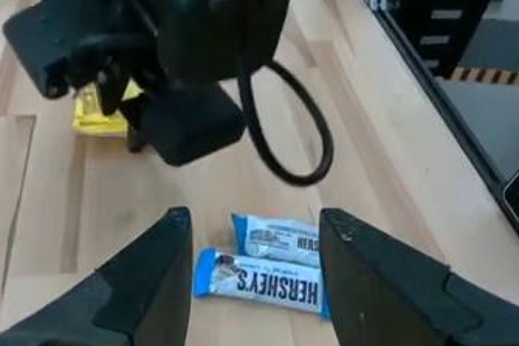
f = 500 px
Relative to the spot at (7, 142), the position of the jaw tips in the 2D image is lower.
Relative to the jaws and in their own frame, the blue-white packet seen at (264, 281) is 2.2 cm right, 13.6 cm down and 17.1 cm forward.
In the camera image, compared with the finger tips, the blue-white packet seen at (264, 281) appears lower.
